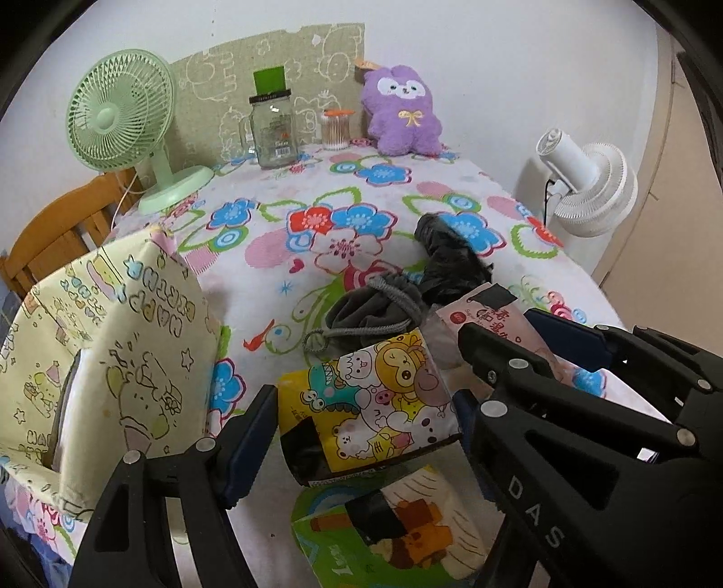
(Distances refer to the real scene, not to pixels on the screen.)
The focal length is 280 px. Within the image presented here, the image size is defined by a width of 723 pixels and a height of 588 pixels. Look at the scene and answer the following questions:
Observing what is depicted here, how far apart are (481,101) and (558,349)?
2.176 feet

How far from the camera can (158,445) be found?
3.62 inches

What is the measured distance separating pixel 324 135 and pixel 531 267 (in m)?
0.44

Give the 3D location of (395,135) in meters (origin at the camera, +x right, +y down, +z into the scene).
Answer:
(0.053, -0.312, 0.404)

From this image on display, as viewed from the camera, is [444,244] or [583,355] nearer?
[583,355]

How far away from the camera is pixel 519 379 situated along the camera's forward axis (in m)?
0.07

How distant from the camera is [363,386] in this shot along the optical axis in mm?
111

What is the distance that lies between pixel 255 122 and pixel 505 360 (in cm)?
48.1

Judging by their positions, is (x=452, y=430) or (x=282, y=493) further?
(x=282, y=493)

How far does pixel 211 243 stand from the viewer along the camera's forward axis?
0.914 ft

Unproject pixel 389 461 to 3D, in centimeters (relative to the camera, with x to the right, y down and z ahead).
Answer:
(1.0, 5.9, 10.1)

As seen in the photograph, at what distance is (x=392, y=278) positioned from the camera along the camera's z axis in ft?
0.56

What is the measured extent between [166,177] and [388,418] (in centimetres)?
56.9

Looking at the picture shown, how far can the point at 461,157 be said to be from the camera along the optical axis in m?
0.44

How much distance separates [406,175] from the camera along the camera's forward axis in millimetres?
369

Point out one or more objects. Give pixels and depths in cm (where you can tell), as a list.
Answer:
- pale yellow fabric storage box [113, 362]
- green tissue pack [389, 529]: 8.7 cm
- yellow cartoon tissue pack [366, 407]: 10.9 cm

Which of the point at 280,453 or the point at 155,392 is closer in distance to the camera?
the point at 155,392

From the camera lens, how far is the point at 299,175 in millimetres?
387
